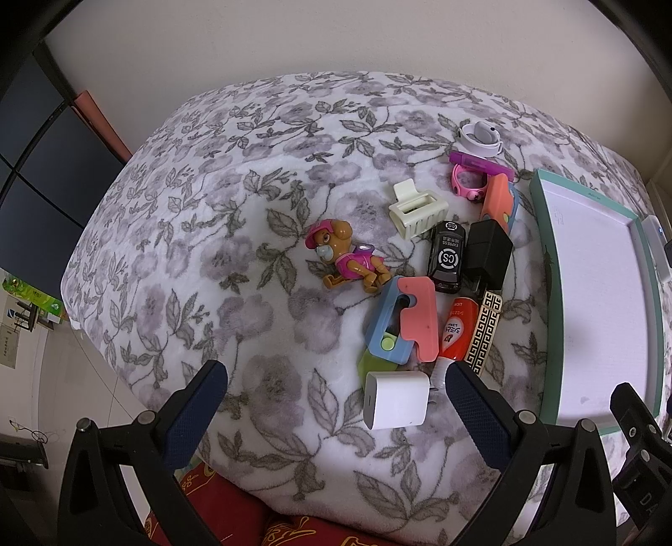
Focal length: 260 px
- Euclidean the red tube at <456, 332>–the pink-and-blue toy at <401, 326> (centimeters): 5
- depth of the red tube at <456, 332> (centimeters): 19
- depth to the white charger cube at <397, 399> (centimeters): 16
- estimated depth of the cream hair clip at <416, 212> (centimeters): 22
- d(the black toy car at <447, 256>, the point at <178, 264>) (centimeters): 31
